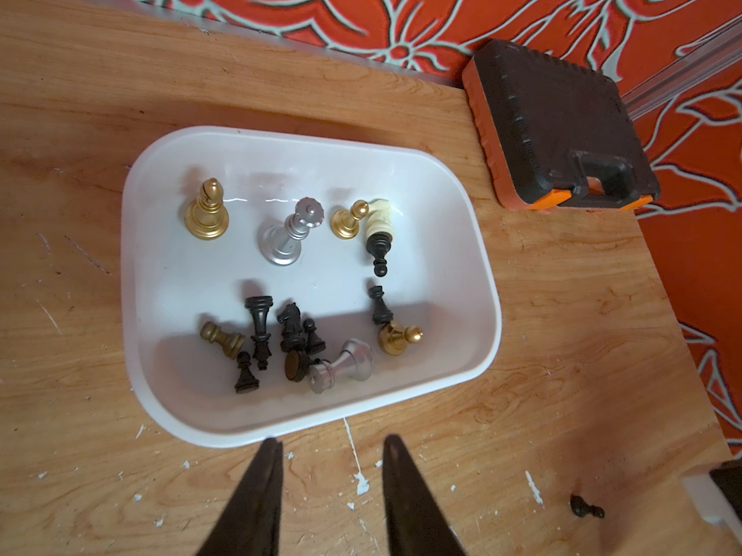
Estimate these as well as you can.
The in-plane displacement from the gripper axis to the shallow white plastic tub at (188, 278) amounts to 96 millimeters to the left and 27 millimeters down.
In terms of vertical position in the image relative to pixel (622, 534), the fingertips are further up.
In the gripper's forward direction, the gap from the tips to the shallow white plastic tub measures 138 millimeters.
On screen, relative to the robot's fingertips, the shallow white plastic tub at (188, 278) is higher.
